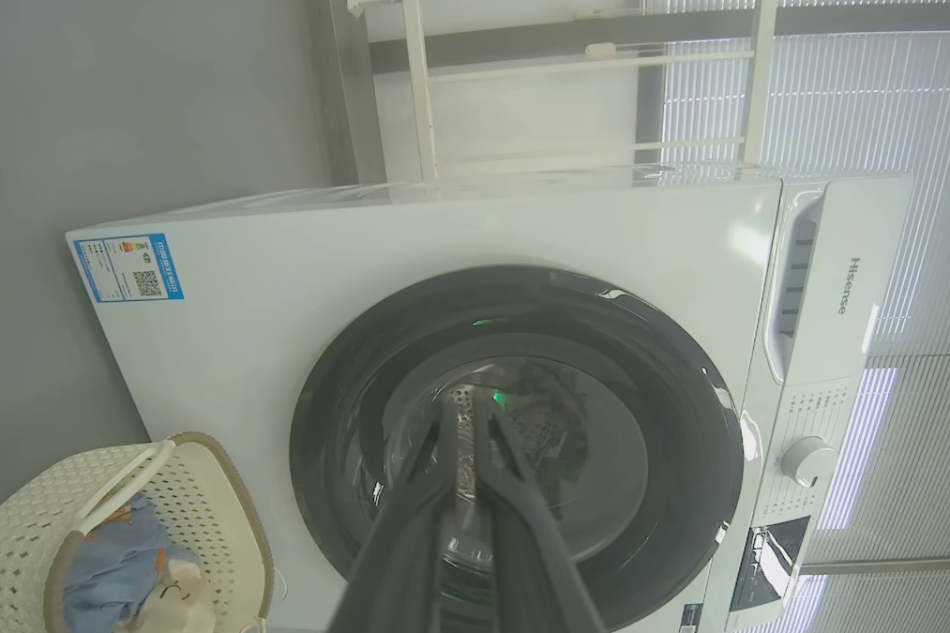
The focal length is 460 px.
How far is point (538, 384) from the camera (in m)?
0.48
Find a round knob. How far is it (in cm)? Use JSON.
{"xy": [807, 462], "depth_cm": 47.8}
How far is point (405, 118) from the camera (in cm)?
98.1
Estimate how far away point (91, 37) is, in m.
0.49
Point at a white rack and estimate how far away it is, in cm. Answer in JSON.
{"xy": [758, 88], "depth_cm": 93.1}
